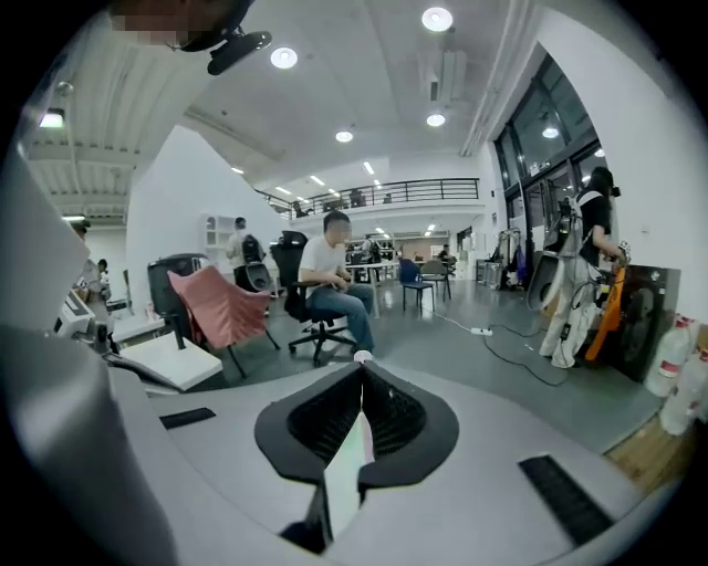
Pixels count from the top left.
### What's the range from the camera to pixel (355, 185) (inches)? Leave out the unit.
236.1

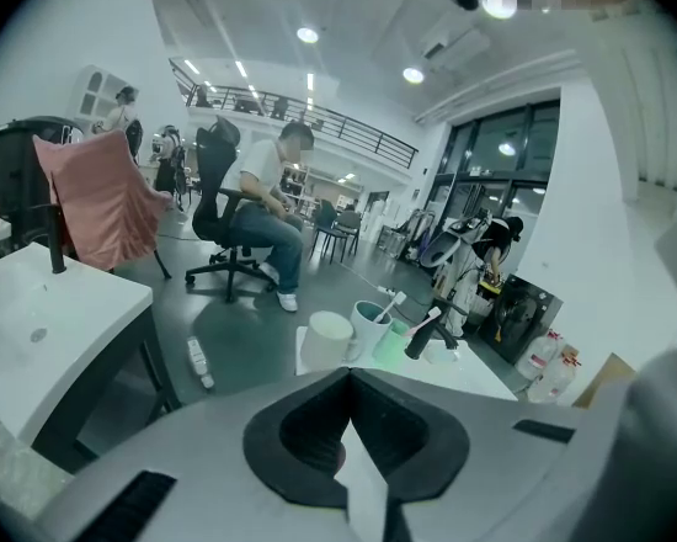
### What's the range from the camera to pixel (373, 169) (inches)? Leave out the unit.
212.3

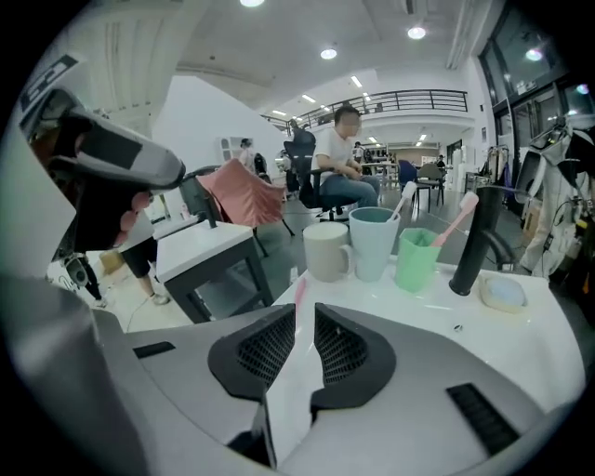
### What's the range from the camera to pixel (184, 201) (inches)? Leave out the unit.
66.0

